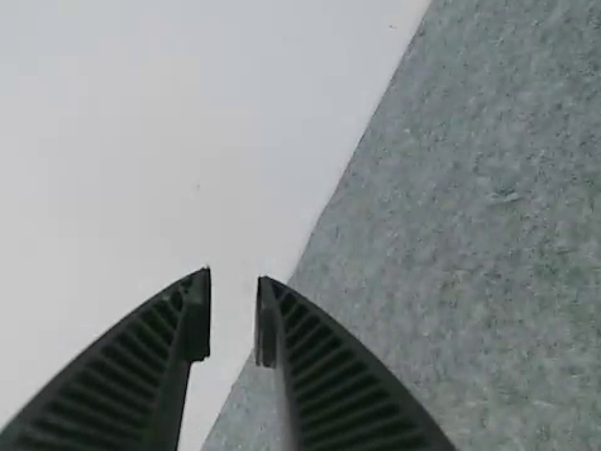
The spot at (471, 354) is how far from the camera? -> About 36.9 centimeters.
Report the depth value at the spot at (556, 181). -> Looks like 36.1 centimeters.
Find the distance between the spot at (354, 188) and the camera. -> Around 58.9 centimeters.
